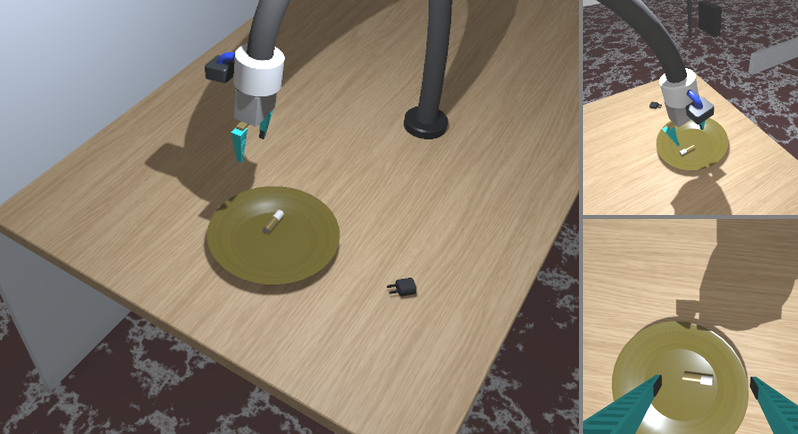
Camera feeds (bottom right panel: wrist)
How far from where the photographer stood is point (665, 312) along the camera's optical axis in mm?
271

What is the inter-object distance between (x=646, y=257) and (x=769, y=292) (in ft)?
0.706

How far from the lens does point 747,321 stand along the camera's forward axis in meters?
0.244

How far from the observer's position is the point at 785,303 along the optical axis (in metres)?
0.230

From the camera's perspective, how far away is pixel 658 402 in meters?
0.283

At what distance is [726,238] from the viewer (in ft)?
0.790

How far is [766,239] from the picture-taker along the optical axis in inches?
9.01

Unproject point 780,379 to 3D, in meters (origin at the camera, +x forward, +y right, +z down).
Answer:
(0.241, 0.151, 0.088)

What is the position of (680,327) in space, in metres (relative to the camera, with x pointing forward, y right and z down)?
(0.247, -0.016, 0.002)

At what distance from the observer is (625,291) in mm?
283

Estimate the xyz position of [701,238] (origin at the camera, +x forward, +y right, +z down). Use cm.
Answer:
(24.9, 1.9, -14.5)

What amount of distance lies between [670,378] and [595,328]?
0.167m

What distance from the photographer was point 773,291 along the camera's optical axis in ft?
0.763

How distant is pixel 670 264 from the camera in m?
0.263
